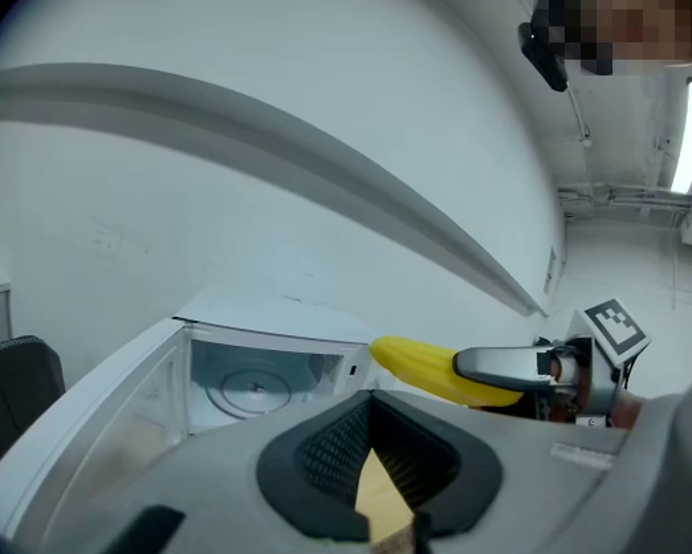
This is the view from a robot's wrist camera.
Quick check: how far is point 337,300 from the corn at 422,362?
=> The segment joining point 337,300 and the corn at 422,362 has a length of 622mm.
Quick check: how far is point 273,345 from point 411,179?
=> The segment joining point 273,345 and point 411,179 has a length of 679mm.
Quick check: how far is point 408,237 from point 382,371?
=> The segment joining point 408,237 and point 382,371 has a length of 664mm.
